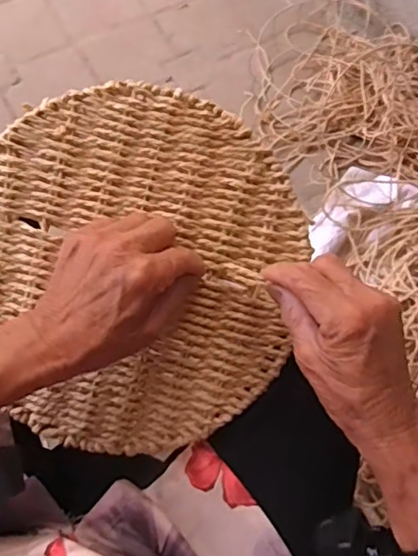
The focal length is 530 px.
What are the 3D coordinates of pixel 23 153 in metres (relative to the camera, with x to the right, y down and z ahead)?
(-0.145, -0.098, 0.402)

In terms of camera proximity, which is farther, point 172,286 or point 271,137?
point 271,137

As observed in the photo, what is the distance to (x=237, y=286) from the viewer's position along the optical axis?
425mm

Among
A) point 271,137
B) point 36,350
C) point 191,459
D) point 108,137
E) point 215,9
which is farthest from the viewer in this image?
point 215,9

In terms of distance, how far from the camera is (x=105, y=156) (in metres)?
0.41

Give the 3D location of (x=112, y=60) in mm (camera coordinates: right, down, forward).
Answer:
(-231, -518, 1204)

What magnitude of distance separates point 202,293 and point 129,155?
123 millimetres

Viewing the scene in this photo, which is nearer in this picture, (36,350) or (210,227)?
(36,350)

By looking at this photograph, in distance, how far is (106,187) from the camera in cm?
40.9

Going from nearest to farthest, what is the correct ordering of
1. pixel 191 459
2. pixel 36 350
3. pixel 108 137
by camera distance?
pixel 36 350 < pixel 108 137 < pixel 191 459

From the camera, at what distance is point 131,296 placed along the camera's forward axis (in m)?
0.35

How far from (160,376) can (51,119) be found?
0.720ft

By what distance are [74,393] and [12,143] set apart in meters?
0.20

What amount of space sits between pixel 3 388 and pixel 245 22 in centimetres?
117.8

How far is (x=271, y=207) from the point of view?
42.5 cm

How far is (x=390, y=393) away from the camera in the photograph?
339 millimetres

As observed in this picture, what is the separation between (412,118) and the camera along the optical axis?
115.2 centimetres

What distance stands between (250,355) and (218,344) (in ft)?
0.09

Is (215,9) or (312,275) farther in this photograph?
(215,9)

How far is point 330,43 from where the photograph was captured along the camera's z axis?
125.4 centimetres

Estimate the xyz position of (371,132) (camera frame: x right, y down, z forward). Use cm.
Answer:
(35.3, -32.1, 115.7)

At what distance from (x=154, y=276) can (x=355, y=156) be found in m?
0.91

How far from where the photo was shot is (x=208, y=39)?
124.3 centimetres
